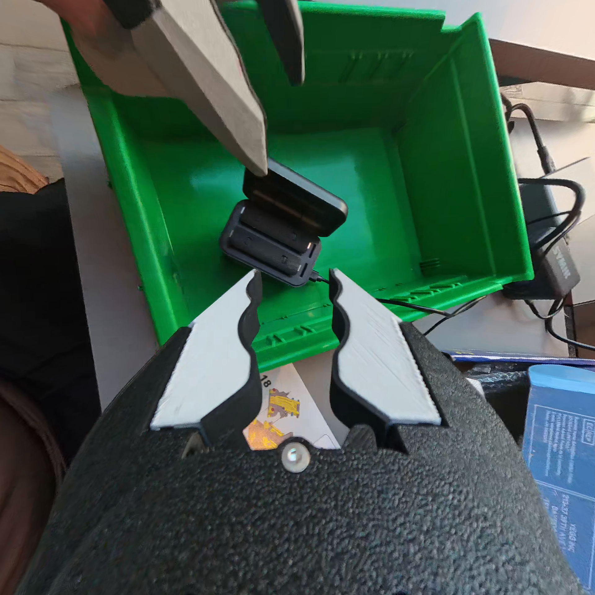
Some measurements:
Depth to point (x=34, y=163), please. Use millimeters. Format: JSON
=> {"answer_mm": 750}
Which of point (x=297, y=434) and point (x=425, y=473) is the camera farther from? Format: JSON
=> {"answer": "point (x=297, y=434)"}
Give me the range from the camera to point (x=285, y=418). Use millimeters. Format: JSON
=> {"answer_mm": 247}
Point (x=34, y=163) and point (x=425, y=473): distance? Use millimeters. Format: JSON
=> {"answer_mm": 1160}
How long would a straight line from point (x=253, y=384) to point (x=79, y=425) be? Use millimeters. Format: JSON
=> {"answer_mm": 345}
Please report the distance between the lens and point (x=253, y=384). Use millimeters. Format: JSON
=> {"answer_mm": 72}
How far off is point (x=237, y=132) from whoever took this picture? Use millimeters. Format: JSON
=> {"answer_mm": 99}
